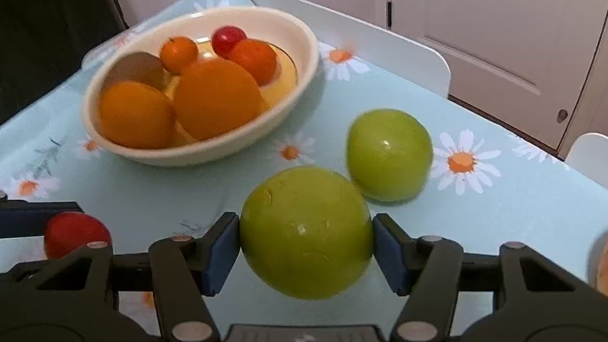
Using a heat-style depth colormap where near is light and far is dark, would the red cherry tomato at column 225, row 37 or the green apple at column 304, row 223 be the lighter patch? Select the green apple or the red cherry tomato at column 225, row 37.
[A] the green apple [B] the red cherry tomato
A
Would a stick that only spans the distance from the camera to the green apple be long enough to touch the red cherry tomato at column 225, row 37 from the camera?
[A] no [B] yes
A
